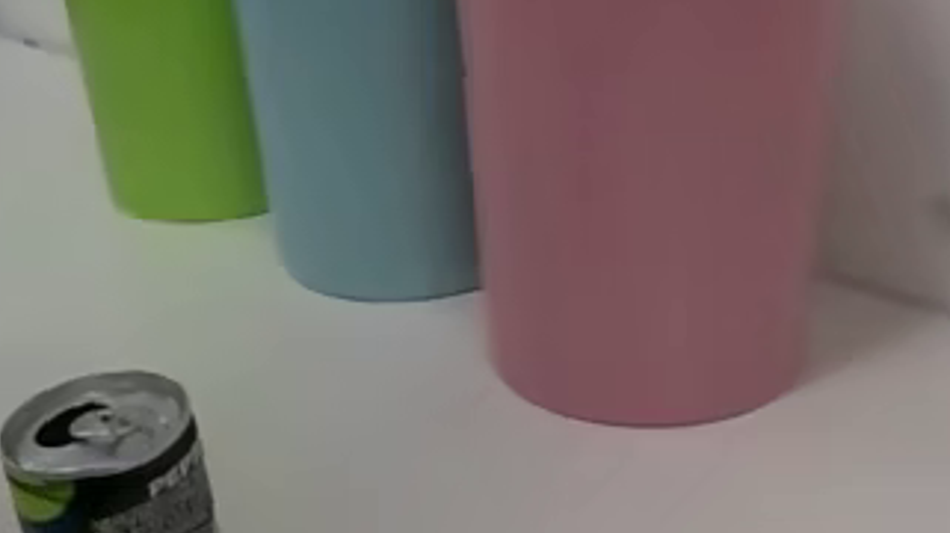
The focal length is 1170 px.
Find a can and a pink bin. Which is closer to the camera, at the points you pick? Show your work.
Can: at (113, 493), depth ≈ 31.0 cm
Pink bin: at (652, 72), depth ≈ 42.1 cm
Depths: 31.0 < 42.1
Closer to the camera: can
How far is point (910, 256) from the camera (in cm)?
56.9
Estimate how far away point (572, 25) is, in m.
0.42
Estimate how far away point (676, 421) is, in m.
0.49
